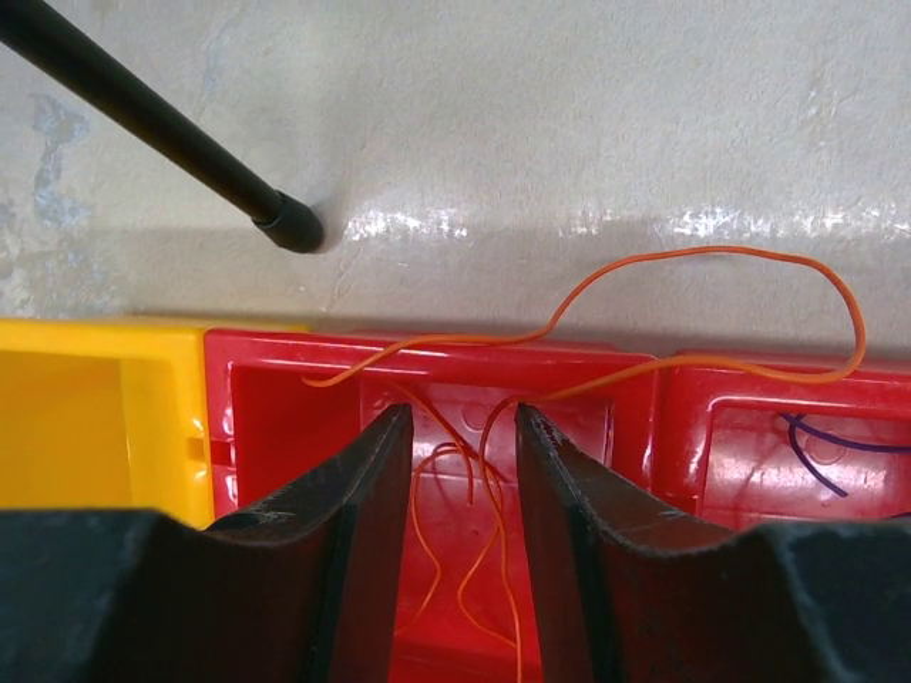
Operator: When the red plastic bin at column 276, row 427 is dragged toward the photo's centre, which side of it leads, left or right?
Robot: Right
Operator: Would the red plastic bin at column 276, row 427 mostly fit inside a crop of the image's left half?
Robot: Yes
